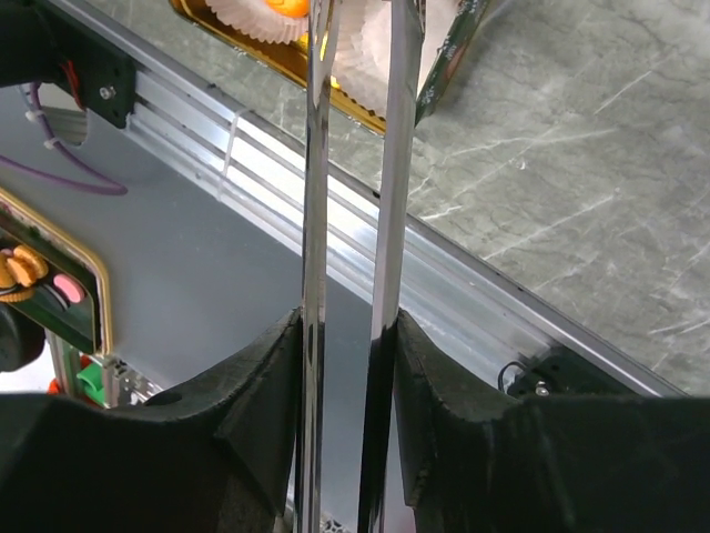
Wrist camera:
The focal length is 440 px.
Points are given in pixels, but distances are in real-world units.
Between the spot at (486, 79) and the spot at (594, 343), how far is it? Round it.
20 centimetres
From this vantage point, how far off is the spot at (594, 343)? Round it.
31 centimetres
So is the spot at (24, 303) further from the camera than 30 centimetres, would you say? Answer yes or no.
yes
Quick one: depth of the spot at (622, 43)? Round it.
22 centimetres
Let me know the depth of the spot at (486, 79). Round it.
26 centimetres
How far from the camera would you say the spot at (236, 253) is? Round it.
43 centimetres
